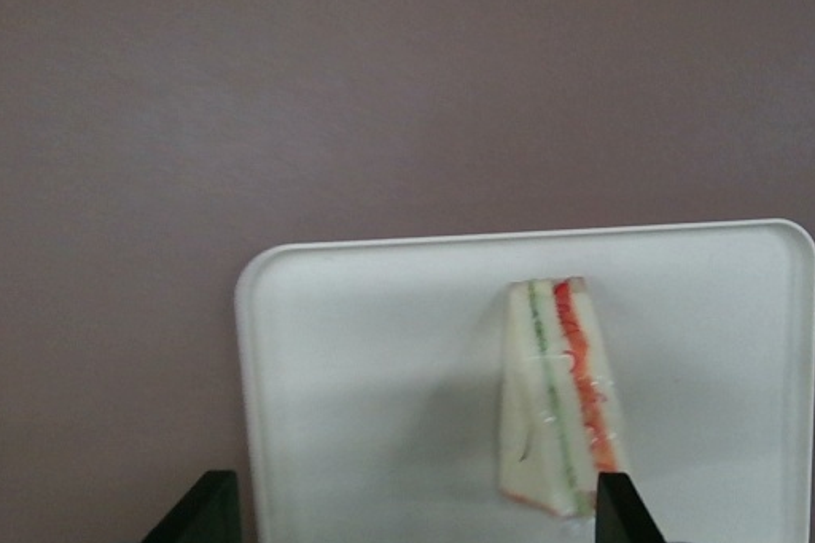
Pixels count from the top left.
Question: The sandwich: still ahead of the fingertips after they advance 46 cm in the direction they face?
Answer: No.

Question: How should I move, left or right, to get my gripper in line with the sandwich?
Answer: Right.

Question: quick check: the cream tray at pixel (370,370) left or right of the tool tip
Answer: Left.

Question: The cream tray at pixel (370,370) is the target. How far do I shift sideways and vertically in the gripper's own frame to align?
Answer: Left: 4.8 cm, down: 3.9 cm.

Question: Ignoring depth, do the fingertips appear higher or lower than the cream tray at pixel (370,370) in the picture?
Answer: Lower.

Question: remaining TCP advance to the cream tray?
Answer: ~21.8 cm.

